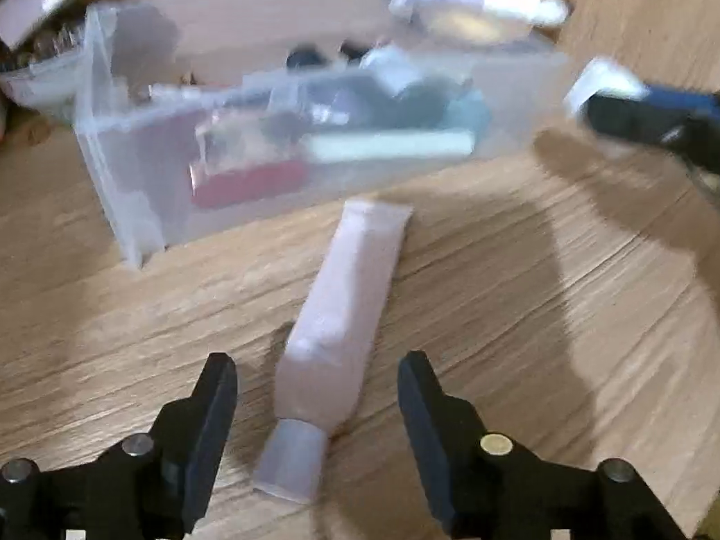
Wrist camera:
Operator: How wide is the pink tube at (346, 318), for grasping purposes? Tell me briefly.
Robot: From the image, the width of the pink tube at (346, 318) is estimated at 3.2 cm.
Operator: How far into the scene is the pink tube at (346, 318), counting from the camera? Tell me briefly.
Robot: Measured from the camera, the pink tube at (346, 318) is 16.5 cm away.
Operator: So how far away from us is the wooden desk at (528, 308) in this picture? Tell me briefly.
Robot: From the viewpoint of this photo, the wooden desk at (528, 308) is 17.9 cm away.
